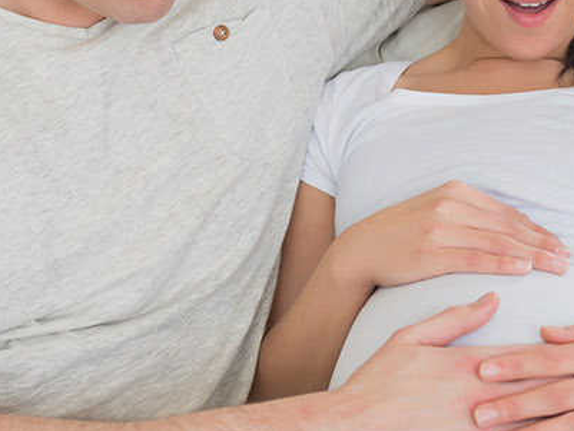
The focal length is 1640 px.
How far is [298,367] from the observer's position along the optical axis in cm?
129

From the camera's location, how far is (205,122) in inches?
49.7

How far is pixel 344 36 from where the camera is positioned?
54.4 inches

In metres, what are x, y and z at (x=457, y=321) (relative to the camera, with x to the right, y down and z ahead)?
(0.12, 0.07, 1.13)

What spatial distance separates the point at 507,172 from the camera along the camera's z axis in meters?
1.27

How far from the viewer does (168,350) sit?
1.25 m

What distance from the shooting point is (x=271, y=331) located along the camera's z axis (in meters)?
1.31

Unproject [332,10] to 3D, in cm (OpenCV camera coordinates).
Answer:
(4, -17, 137)

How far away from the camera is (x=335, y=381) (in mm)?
1234

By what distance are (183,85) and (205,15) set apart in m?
0.06

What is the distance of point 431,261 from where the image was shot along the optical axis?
1179mm

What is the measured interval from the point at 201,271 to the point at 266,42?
196mm

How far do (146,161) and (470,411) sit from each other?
318mm

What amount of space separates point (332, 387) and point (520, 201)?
0.67ft

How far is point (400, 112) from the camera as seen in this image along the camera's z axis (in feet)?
4.39

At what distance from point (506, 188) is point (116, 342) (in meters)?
0.32

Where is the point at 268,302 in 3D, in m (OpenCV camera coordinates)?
(-0.01, 0.07, 1.33)

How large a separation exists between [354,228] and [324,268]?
0.04 m
